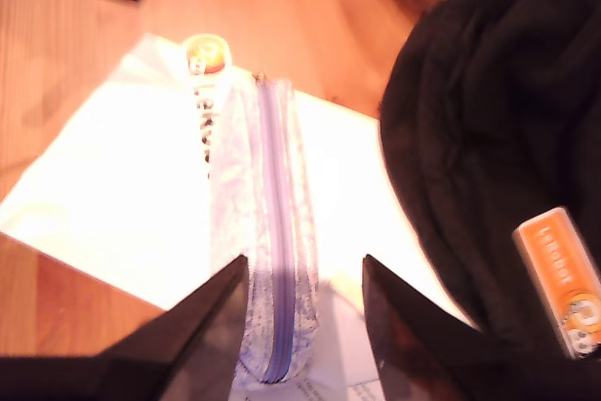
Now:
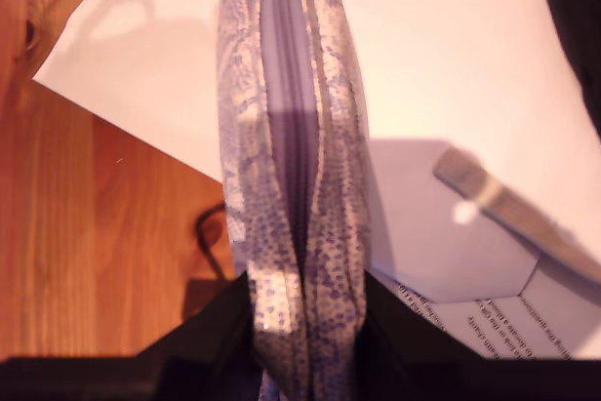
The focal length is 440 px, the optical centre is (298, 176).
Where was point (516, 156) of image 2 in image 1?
hidden
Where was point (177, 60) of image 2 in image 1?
[116, 218]
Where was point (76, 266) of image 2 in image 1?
out of view
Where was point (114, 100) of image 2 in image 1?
[57, 255]
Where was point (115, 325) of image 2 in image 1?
out of view
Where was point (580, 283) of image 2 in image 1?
hidden
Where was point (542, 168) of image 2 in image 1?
hidden
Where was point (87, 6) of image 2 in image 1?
[33, 178]
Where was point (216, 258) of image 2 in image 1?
hidden
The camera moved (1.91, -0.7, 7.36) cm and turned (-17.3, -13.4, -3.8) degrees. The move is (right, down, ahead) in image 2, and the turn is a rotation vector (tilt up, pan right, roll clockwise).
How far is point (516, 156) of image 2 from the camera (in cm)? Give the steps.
Same point in image 1: hidden, so can't triangulate
Depth ≈ 21.9 cm
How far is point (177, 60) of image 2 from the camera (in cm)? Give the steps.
Same point in image 1: (116, 218)
Lens distortion: small
Without the rotation = (116, 218) rotated by (17.3, 13.4, 3.8) degrees = (228, 76)
Disparity in x = 228 − 177 = 51 px
Pixels from centre = 228 − 298 = -70 px
Depth = (focal length × move right − pixels from centre × move ahead) ÷ disparity = (440 × 1.91 − (-70) × 7.36) ÷ 51 = (840.4 − (-515.2)) ÷ 51 = 1355.6 ÷ 51 = 26.6 cm
